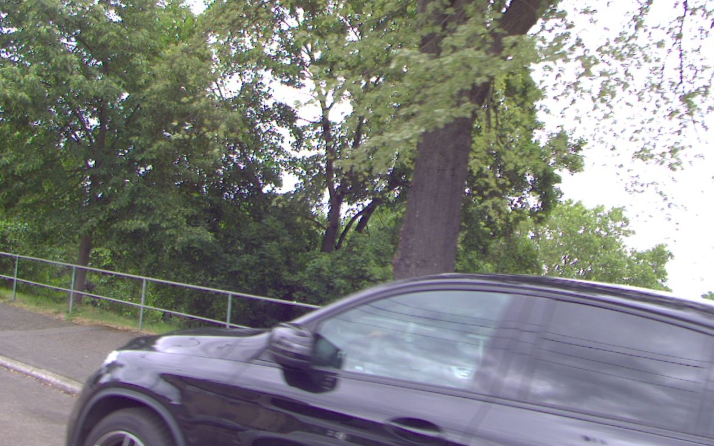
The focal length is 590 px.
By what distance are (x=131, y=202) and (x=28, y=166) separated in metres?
1.76

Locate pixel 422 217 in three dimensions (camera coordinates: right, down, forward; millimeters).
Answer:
(844, -61, 7484)

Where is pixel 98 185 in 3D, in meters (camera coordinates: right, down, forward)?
(-5.34, -0.72, 12.51)

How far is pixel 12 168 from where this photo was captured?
10315 mm

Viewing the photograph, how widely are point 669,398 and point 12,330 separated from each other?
9348 millimetres

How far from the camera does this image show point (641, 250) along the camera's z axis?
150 ft

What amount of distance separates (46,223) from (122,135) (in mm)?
2099

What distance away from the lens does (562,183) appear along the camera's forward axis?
18551 mm

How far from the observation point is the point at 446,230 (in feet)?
24.6

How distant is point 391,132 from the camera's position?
631 centimetres

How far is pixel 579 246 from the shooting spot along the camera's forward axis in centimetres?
4307

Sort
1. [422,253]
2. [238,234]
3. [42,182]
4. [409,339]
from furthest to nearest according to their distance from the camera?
[238,234]
[42,182]
[422,253]
[409,339]

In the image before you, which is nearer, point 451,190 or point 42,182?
point 451,190

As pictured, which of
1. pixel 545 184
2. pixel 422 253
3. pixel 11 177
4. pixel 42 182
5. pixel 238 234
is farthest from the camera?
pixel 545 184

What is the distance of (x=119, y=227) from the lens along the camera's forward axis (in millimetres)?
11129

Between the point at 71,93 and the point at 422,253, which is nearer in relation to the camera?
the point at 422,253

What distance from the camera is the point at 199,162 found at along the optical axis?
1300 cm

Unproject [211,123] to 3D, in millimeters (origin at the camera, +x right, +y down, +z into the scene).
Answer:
(-2637, -1717, 11041)

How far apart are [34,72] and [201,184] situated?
18.4ft

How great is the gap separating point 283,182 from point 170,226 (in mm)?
9203

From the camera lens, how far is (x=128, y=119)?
13.0 metres

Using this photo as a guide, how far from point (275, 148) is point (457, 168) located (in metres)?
11.8

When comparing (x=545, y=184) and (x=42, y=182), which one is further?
(x=545, y=184)
